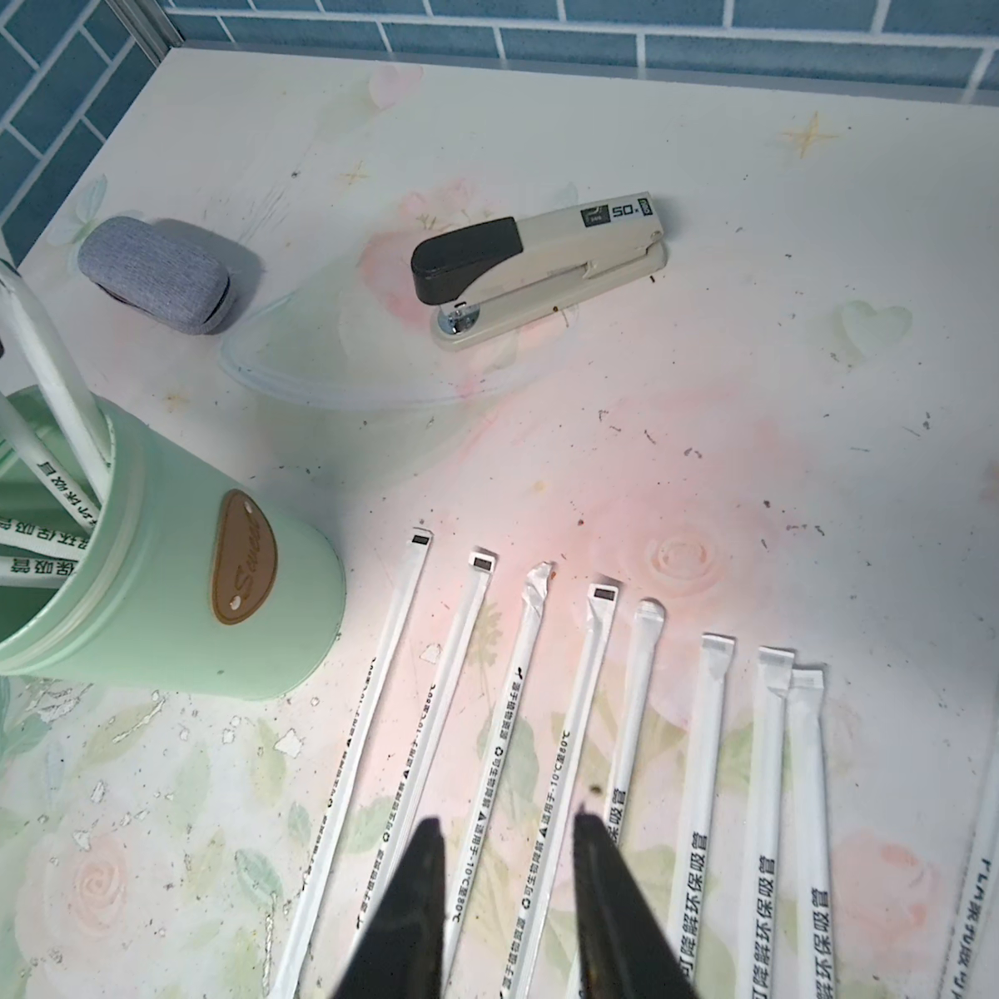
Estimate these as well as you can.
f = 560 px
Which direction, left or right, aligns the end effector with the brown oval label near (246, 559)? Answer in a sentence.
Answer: With the gripper as reference, the brown oval label near (246, 559) sits to the left.
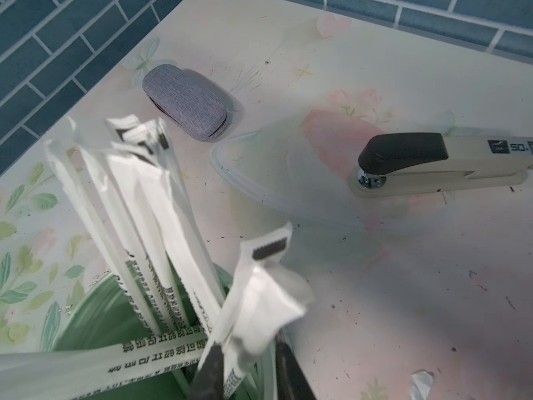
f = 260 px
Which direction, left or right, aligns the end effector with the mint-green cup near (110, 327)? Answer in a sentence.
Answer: With the gripper as reference, the mint-green cup near (110, 327) sits to the left.
